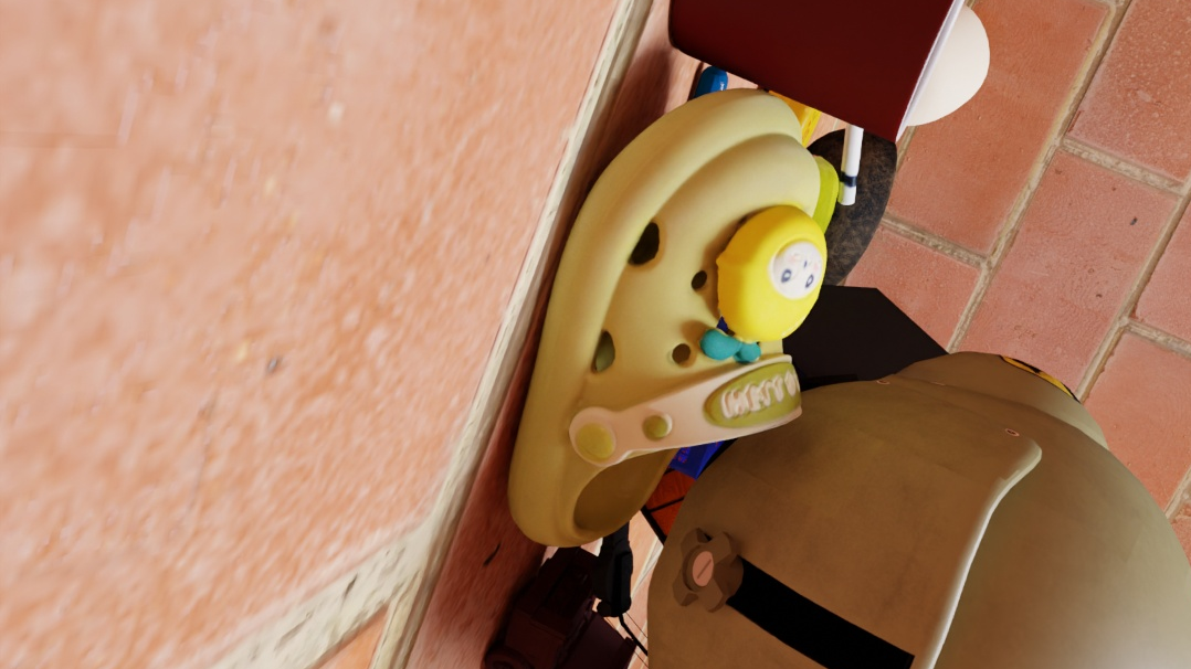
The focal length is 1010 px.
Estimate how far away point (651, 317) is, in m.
0.316
